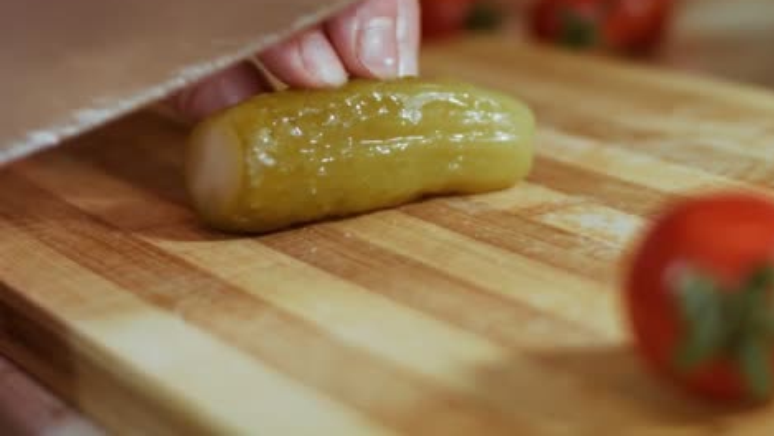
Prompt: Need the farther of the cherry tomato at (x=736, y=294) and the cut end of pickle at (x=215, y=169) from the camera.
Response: cut end of pickle

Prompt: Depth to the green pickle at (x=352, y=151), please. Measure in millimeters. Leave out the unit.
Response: 393

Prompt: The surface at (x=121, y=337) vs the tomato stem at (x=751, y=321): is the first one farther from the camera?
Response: Yes.

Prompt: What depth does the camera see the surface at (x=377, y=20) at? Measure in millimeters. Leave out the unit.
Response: 418

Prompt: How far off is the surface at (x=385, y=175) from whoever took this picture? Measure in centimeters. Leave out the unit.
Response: 39.5

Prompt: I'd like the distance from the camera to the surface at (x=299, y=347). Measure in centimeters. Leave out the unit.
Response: 34.0

